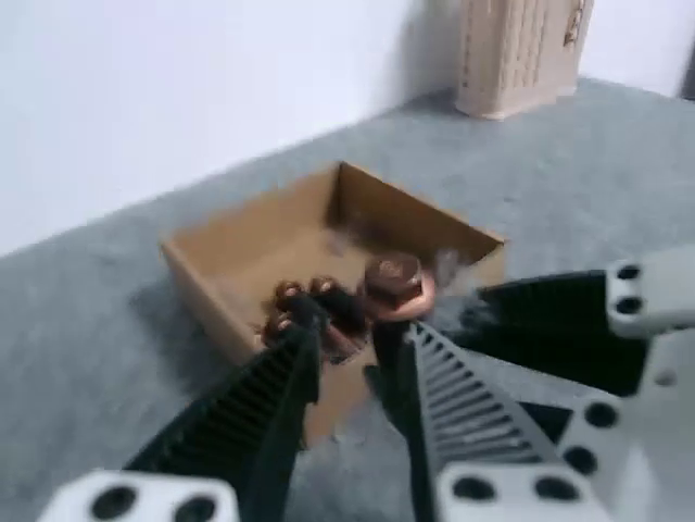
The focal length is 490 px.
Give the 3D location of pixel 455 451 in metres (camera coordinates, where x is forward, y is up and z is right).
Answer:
(0.081, -0.032, 0.018)

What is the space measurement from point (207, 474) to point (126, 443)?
172 millimetres

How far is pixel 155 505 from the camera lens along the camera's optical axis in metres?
0.070

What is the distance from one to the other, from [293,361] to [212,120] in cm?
43.8

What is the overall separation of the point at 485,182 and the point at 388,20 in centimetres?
26.9

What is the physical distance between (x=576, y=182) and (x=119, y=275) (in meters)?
0.347

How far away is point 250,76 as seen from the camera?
0.515 m

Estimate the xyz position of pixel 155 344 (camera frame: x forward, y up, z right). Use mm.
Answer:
(269, -46, -106)

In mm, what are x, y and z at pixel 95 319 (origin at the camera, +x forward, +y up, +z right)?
(287, -35, -148)

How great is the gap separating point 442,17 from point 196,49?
0.999 ft

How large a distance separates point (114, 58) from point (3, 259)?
0.654 feet

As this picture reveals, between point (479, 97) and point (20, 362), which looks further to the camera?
point (479, 97)

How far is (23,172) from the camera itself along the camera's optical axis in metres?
0.413

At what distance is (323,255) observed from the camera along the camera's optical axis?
0.331 metres

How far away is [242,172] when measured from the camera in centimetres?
44.6

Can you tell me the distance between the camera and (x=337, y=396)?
230mm

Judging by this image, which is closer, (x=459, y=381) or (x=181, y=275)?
(x=459, y=381)

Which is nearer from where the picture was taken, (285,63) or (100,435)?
(100,435)

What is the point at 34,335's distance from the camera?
28.1cm

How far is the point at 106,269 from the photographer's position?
1.044 feet

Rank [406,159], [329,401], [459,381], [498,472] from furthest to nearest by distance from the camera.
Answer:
[406,159]
[329,401]
[459,381]
[498,472]

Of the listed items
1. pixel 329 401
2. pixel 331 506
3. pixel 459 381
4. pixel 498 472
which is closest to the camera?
pixel 498 472

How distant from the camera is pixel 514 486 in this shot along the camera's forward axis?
7.2cm
